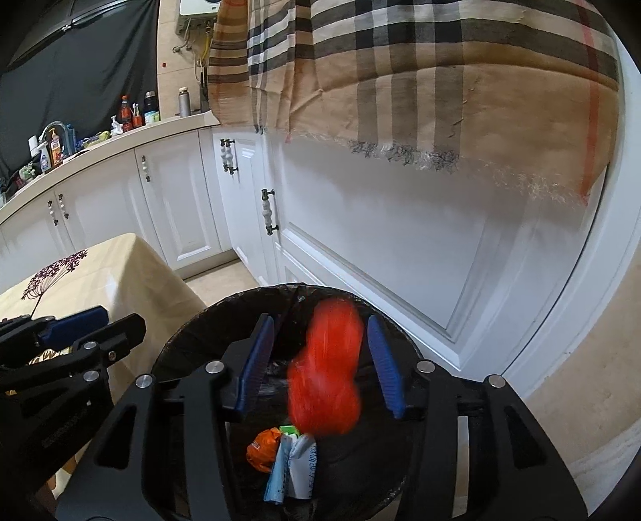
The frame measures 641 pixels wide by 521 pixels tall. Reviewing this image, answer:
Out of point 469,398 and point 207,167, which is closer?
point 469,398

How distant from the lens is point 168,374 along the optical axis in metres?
0.201

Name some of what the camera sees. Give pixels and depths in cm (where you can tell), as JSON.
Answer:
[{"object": "pale blue-and-white sachet", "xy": [295, 465], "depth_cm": 19.1}, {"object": "black-lined trash bin", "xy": [188, 337], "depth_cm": 24.1}, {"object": "blurred red wrapper", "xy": [326, 368]}, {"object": "orange packet", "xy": [262, 443], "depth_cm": 21.3}]

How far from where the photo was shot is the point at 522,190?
150 millimetres

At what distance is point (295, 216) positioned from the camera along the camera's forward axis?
499 millimetres

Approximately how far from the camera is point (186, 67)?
984 mm

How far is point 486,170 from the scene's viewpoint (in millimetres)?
143

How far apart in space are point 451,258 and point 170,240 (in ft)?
3.759

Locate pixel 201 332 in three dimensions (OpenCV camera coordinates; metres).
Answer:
(-0.141, 0.087, 0.256)

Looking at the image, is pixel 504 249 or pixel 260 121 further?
pixel 260 121

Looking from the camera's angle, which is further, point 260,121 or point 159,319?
point 260,121

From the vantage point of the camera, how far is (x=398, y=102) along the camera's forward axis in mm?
168

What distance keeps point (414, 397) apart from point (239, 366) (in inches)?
2.32

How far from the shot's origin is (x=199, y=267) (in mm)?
1170

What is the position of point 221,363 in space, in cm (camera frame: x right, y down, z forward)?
(-3.5, 3.6, 7.5)

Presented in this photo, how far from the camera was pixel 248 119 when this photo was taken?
42.1 centimetres

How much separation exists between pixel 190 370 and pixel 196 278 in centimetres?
104.5

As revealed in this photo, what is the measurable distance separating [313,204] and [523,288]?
34.9cm
